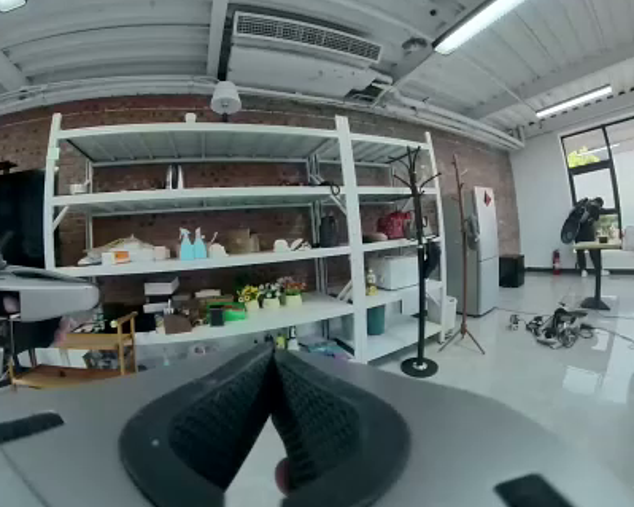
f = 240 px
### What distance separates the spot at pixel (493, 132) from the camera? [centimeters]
Estimated at 320.7 centimeters.

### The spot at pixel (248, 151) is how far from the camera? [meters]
Close to 1.801 meters.

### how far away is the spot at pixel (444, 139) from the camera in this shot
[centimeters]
The camera is 320.2 centimeters from the spot at pixel (444, 139).

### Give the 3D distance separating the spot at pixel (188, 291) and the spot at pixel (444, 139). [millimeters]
Around 3850 millimeters.

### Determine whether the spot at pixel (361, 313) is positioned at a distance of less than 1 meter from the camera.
no

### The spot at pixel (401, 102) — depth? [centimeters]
Approximately 229.2 centimeters.

